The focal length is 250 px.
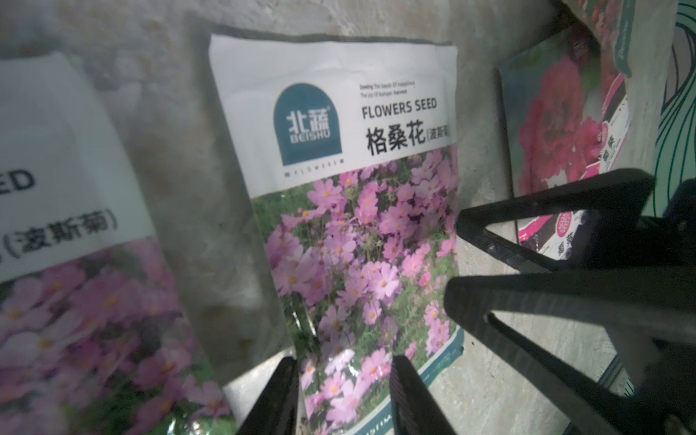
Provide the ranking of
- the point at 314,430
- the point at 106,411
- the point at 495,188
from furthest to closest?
the point at 495,188 > the point at 314,430 > the point at 106,411

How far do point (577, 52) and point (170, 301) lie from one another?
0.273m

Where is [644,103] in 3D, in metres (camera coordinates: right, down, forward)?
(0.335, -0.121, 0.295)

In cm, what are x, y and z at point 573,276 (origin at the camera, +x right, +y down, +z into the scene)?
(7.1, 1.8, 8.2)

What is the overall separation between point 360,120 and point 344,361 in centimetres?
9.8

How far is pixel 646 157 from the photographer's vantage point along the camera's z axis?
0.330 m

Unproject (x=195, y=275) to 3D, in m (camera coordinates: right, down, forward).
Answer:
(-0.049, 0.017, 0.080)

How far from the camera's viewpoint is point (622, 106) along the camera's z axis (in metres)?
0.257

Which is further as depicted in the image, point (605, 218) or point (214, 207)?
point (605, 218)

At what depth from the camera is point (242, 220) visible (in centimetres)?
8.6

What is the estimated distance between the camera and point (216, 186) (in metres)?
0.080

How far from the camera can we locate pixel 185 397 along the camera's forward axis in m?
0.083

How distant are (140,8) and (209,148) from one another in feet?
0.115

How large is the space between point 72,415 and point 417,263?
0.431 ft

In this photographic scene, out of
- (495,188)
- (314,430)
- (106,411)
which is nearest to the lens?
(106,411)

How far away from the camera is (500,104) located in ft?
0.500

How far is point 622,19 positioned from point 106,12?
12.00 inches

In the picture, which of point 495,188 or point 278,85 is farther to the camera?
point 495,188

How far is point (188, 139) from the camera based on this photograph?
74 mm

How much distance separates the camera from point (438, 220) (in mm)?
137

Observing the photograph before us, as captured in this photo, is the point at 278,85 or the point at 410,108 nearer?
the point at 278,85

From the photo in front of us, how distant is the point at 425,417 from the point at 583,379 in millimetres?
64

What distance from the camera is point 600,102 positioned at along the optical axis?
0.722 feet
